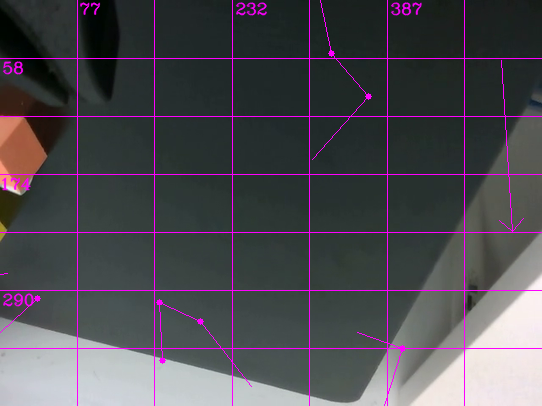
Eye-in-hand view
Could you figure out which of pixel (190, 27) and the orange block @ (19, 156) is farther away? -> orange block @ (19, 156)
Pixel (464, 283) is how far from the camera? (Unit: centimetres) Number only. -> 64.7
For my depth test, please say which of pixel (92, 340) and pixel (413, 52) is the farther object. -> pixel (92, 340)
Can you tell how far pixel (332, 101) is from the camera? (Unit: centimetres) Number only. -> 26.8
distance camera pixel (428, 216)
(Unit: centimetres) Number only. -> 32.2
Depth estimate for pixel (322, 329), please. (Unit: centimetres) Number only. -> 47.6
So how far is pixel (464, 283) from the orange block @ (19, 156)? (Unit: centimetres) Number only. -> 53.0
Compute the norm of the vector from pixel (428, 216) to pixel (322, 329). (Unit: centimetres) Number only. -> 19.7
